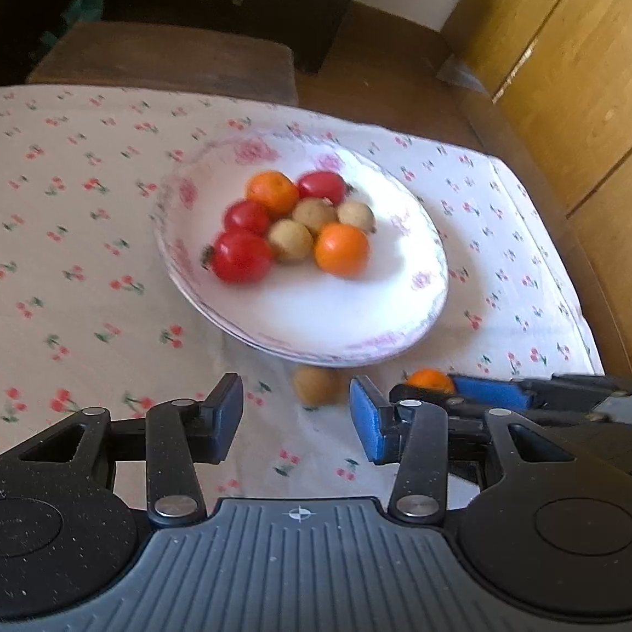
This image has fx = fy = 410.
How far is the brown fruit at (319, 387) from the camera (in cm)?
21.4
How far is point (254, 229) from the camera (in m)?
0.236
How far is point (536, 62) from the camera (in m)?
0.753
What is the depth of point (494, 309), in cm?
29.3
